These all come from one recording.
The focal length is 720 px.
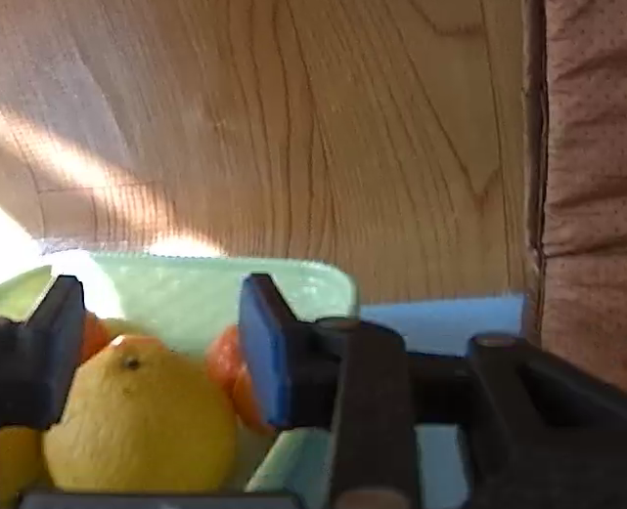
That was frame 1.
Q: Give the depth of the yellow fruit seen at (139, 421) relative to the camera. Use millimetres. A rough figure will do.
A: 221 mm
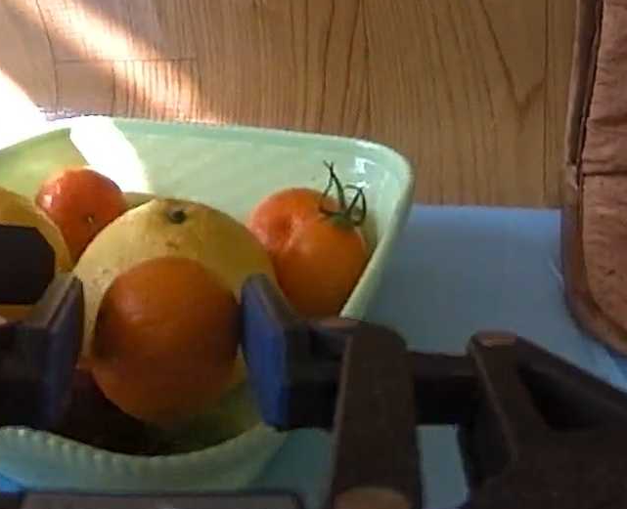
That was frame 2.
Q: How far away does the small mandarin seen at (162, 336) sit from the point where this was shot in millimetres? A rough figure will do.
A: 135 mm
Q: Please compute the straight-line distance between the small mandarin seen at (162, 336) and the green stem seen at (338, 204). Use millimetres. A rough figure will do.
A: 122 mm
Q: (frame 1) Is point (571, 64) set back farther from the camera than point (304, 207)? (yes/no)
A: no
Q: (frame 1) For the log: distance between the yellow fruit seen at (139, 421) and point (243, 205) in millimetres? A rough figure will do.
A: 195 mm
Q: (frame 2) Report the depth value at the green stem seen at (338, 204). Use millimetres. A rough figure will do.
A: 247 mm
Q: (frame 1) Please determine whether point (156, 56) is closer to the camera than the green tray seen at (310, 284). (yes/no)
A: no
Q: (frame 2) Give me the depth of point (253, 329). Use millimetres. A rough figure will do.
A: 123 mm
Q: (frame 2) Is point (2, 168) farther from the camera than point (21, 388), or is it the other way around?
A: point (2, 168)
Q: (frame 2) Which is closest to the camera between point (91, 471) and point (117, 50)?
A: point (91, 471)
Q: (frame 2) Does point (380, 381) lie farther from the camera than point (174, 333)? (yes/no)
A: no
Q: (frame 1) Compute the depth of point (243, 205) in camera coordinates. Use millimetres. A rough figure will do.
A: 398 mm
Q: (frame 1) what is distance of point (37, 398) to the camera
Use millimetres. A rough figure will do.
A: 102 mm
